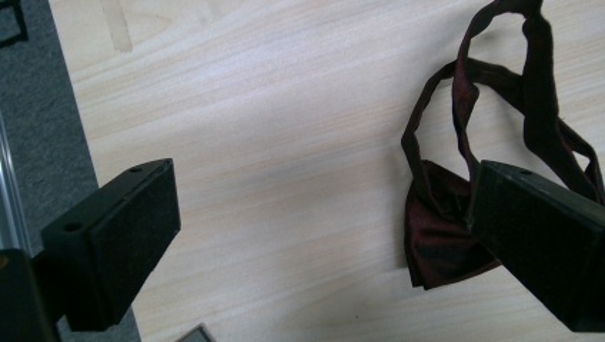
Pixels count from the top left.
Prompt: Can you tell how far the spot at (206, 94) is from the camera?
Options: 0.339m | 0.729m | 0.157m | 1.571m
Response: 0.157m

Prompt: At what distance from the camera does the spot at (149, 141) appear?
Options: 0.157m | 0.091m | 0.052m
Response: 0.157m

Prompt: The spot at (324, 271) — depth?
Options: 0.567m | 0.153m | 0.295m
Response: 0.153m

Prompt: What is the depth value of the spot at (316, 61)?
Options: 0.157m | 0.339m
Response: 0.157m

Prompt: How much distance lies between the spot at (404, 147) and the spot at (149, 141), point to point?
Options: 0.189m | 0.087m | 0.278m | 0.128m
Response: 0.128m

